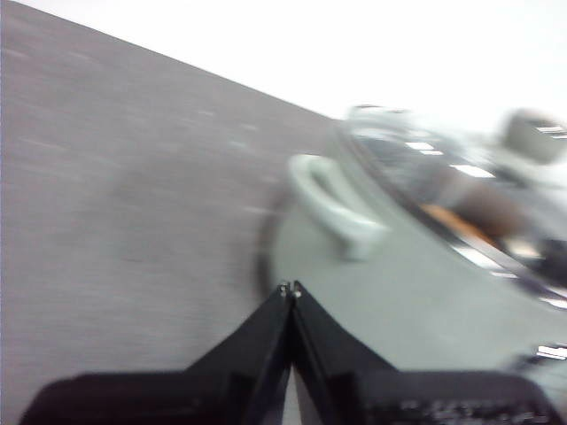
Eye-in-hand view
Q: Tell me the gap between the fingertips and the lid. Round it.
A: 0.30 meters
